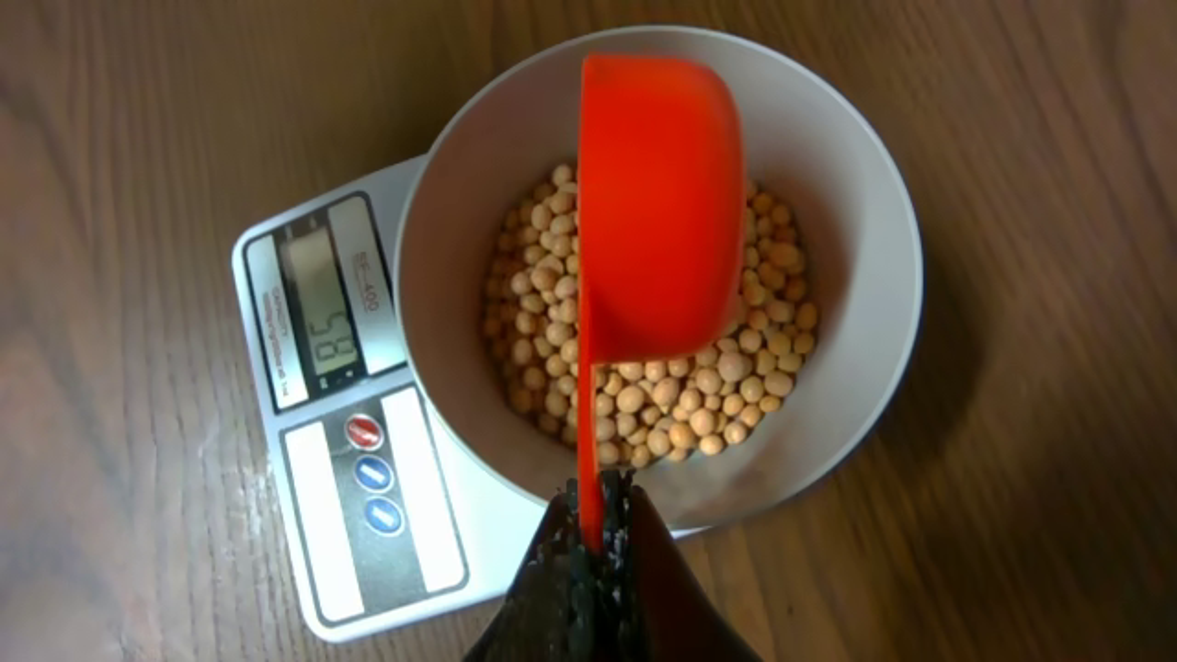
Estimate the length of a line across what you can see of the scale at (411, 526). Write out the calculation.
Real span ≈ 15.2 cm
Edges: (303, 205), (440, 613)
Apparent span = √((440 - 303)² + (613 - 205)²) = 430 px
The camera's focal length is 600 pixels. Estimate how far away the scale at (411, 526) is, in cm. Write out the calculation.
Distance = focal length × real span / apparent span = 600 × 15.2 / 430 = 21.2 cm
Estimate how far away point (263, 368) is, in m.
0.214
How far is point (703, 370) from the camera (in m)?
0.162
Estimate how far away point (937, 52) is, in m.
0.228
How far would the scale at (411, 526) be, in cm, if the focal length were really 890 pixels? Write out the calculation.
Distance = focal length × real span / apparent span = 890 × 15.2 / 430 = 31.5 cm
